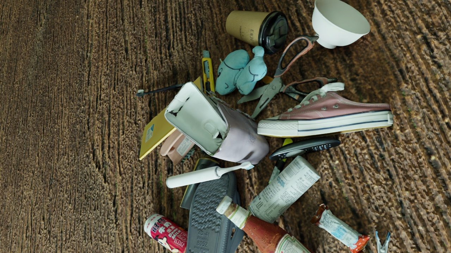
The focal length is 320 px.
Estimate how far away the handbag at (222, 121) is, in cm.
63.8
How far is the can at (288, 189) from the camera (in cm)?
62.5
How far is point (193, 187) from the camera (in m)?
0.70
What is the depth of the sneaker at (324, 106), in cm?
60.2
